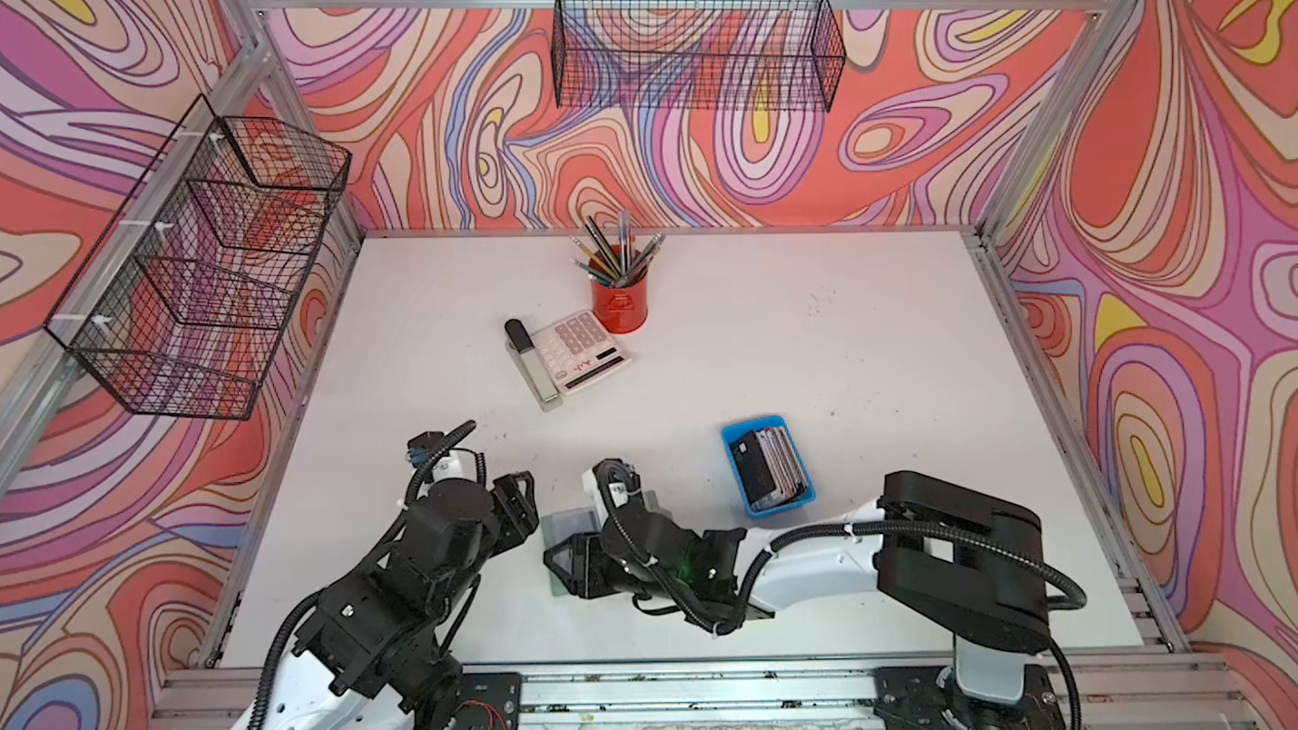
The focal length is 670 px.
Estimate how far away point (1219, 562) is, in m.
0.778
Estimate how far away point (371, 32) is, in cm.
98.1
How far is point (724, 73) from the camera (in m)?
1.053
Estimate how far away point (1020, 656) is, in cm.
48.6
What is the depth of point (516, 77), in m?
1.050
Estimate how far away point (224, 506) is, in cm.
88.9
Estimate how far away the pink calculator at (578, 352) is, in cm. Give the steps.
Real size: about 11.7 cm
Edges: (545, 368), (611, 335)
Apparent size = sqrt((611 - 545)^2 + (368 - 335)^2) = 74 px
Depth = focal length * real size / apparent size = 670 * 11.7 / 74 = 105.9 cm
